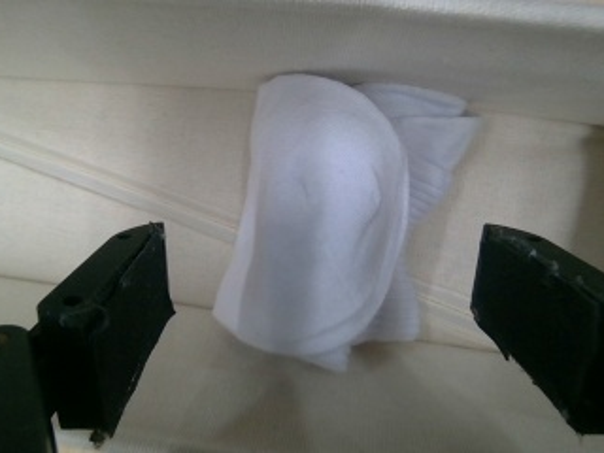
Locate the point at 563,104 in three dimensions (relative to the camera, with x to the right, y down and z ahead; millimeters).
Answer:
(85, -40, 136)

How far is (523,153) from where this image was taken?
16.7 cm

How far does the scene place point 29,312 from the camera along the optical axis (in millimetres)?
161

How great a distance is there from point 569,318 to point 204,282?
14.1cm

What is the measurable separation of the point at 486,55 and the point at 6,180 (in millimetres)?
199

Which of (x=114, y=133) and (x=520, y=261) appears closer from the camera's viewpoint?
(x=520, y=261)

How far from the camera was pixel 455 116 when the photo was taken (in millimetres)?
145

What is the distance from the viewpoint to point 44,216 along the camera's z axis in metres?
0.182

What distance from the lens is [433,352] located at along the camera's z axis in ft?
0.560

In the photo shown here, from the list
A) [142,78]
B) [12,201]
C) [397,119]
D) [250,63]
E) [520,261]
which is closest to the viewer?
[520,261]

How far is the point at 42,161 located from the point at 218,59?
108 millimetres

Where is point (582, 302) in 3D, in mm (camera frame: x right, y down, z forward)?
(47, 13, 71)

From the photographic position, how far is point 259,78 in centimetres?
14.2

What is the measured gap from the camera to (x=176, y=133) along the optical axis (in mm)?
175

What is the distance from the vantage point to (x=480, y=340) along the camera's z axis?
0.176 m

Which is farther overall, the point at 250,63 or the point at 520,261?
the point at 250,63
